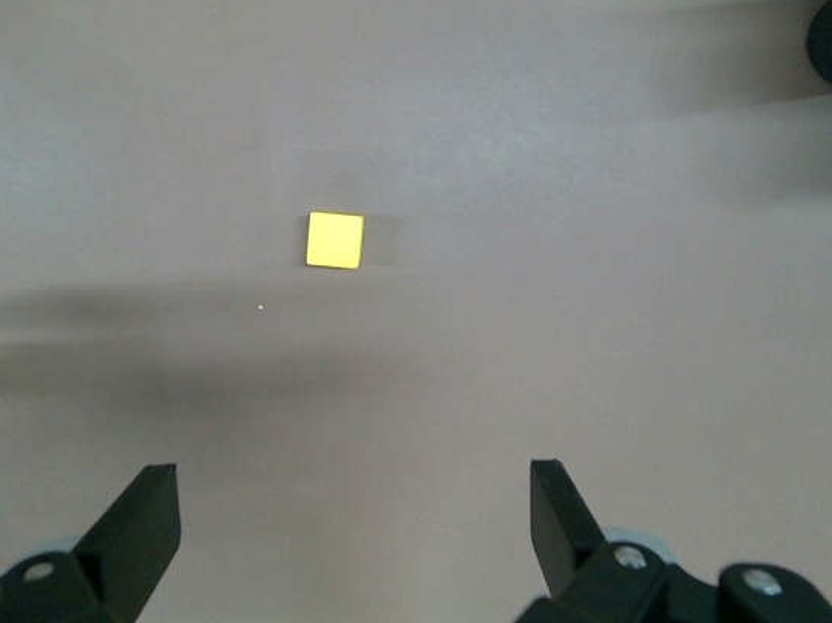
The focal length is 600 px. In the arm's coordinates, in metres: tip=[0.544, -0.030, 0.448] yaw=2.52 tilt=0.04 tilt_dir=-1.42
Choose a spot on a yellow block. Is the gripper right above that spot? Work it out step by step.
Yellow block: pixel (335, 239)
Where the gripper would land: (393, 276)
Error right in the picture ≈ -0.050 m
Error up in the picture ≈ 0.042 m
Picture right, in the arm's axes = (cos(yaw), sin(yaw)) = (cos(2.52), sin(2.52)) = (-0.813, 0.582)
Picture up, in the arm's axes = (-sin(yaw), cos(yaw)) = (-0.582, -0.813)
Move = error right × picture right + error up × picture up = -0.050 × (-0.813, 0.582) + 0.042 × (-0.582, -0.813) = (0.016, -0.063) m
Target = tip + move = (0.544, -0.030) + (0.016, -0.063) = (0.560, -0.093) m
Length of the move = √(0.016² + (-0.063)²) = 0.065 m
Lined up (within 0.02 m)? 0.065 ≥ 0.02, so no
